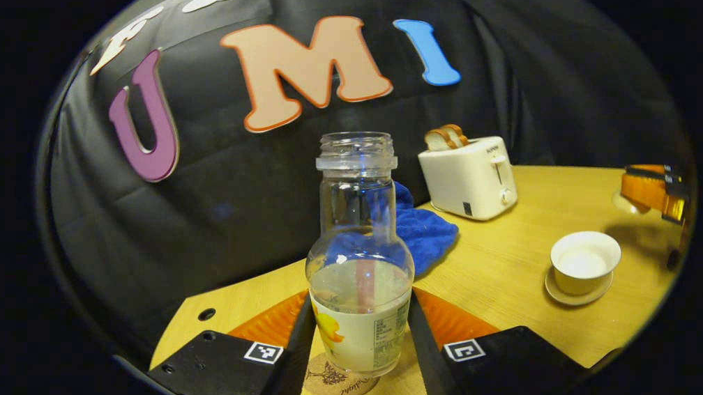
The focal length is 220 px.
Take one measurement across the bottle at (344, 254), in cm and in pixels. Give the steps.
Real span ≈ 5.2 cm
Edges: (308, 254), (410, 254)
Span in the image = 410 − 308 = 102 px
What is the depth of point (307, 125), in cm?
42.8
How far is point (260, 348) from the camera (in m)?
0.063
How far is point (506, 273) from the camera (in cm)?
22.6
